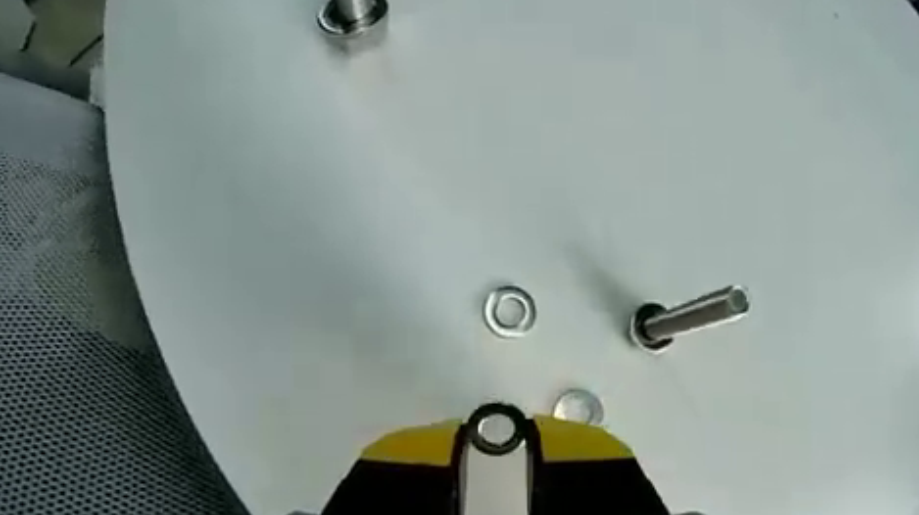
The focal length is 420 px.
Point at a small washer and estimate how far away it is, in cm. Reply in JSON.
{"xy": [510, 314], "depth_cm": 15.3}
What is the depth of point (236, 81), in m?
0.184
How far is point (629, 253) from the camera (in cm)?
16.3
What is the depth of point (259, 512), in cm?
12.1
